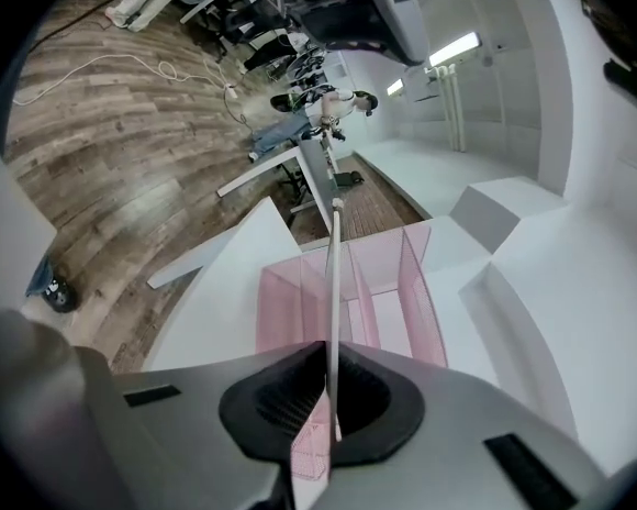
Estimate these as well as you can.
### i need the depth for point (286, 275)
Measure in metres. No need to be exact. Reply in plain English.
It's roughly 0.28 meters from the lens.

### depth check: point (241, 272) vs point (370, 206), which is farther
Reply in plain English.
The farther one is point (370, 206).

### Depth estimate for point (457, 341), please. Measure in metres. No need to be exact. Reply in plain English.
I'd say 0.50 meters.

### Quick one: point (310, 147) nearer the lens than point (228, 132)?
Yes.

### Please report the distance between the lens and point (393, 142). Measure in metres. No need to be exact. Reply in plain English.
Roughly 4.14 meters.

### Q: distance between point (228, 132) and point (457, 341)? Measure in metres. No need to be exact. Reply in plain English.
I'd say 2.43 meters.

